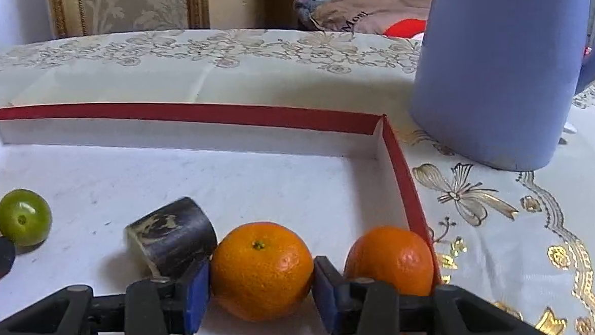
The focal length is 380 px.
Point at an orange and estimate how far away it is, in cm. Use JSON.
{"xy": [261, 267], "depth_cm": 12.6}
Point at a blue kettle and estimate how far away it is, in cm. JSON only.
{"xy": [504, 65], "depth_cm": 22.4}
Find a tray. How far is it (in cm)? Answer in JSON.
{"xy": [329, 175], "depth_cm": 24.1}
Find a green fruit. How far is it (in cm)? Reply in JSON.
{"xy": [22, 212], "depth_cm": 17.7}
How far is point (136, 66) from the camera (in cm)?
41.1
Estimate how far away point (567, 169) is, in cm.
25.1
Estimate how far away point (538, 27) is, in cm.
19.9
